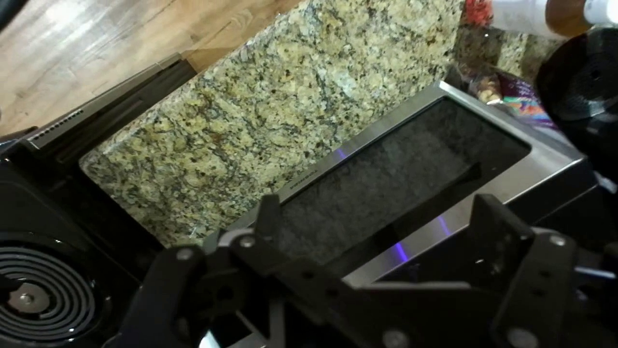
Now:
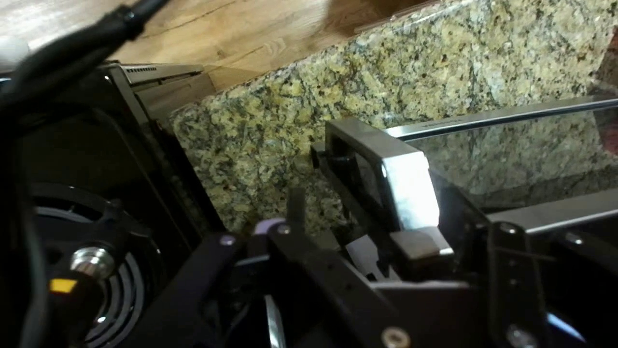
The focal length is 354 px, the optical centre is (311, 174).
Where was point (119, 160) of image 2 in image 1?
[39, 210]
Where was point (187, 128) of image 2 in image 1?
[94, 170]
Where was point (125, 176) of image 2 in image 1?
[48, 219]
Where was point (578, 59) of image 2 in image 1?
[428, 43]
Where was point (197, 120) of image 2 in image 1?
[99, 162]
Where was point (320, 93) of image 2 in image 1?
[187, 124]
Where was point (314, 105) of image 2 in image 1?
[185, 134]
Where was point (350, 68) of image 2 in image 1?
[205, 99]
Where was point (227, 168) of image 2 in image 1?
[135, 192]
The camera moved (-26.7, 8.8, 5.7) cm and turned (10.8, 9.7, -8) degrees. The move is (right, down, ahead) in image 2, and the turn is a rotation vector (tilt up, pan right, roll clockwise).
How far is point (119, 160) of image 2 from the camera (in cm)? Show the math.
Match in image 1: (39, 210)
Lens distortion: small
Without the rotation = (39, 210) rotated by (-10.8, -9.7, 8) degrees = (-91, 240)
Shift in x = -91 - 119 = -210 px
Pixels from centre = -91 - 311 = -402 px
Depth = (focal length × move right - pixels from centre × move ahead) / shift = (354 × (-26.7) - (-402) × 5.7) / (-210) = (-9451.8 - (-2291.4)) / (-210) = -7160.4 / (-210) = 34.1 cm
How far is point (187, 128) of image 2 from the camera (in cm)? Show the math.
Match in image 1: (94, 170)
Lens distortion: small
Without the rotation = (94, 170) rotated by (-10.8, -9.7, 8) degrees = (-3, 202)
Shift in x = -3 - 187 = -190 px
Pixels from centre = -3 - 311 = -314 px
Depth = (focal length × move right - pixels from centre × move ahead) / shift = (354 × (-26.7) - (-314) × 5.7) / (-190) = (-9451.8 - (-1789.8)) / (-190) = -7662 / (-190) = 40.3 cm
